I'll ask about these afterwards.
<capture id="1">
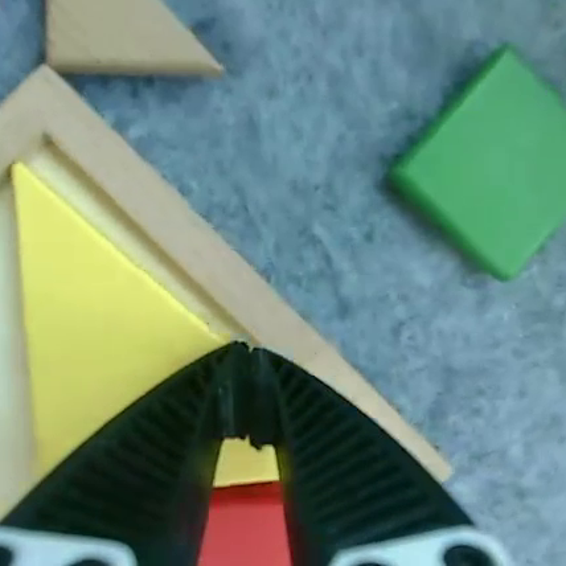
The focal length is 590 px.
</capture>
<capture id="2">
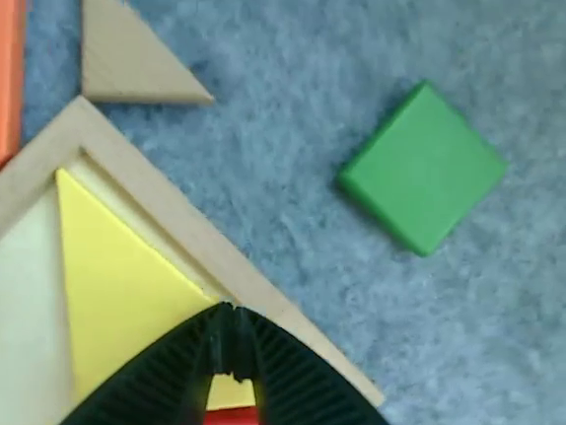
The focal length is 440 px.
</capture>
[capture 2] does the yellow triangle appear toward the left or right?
Left.
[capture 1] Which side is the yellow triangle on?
Left.
